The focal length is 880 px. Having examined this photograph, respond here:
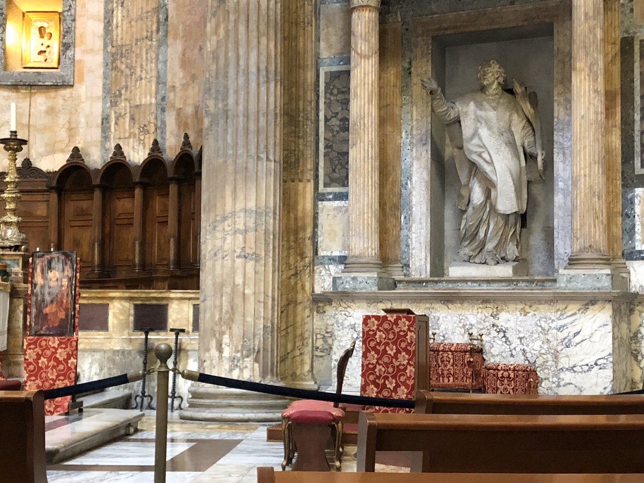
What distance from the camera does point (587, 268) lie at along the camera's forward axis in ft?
28.4

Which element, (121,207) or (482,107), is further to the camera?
(121,207)

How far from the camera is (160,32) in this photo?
1297 cm

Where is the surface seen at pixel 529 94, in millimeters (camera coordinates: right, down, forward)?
(2416, -1705, 10273)

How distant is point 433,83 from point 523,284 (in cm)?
245

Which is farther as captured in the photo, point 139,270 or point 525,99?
point 139,270

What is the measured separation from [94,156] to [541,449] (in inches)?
440

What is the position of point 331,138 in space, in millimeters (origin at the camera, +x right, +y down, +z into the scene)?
(117, -1214, 10391)

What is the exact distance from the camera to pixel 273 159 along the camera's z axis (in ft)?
31.5

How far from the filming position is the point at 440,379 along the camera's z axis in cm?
874

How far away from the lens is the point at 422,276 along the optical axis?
1016 centimetres

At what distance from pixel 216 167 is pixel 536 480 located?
25.7ft

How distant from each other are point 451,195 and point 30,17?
7.96m

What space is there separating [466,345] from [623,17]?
3901mm

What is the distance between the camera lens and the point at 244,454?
7188 mm

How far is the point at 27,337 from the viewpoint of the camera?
841cm

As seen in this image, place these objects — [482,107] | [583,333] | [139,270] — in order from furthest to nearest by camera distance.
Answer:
[139,270], [482,107], [583,333]

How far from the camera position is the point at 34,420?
360cm

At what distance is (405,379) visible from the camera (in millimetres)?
7242

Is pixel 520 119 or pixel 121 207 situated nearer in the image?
pixel 520 119

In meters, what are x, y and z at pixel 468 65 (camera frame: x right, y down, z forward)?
(1.82, -2.18, 10.97)

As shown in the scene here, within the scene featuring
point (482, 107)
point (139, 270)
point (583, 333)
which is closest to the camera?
point (583, 333)

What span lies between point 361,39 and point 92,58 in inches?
215
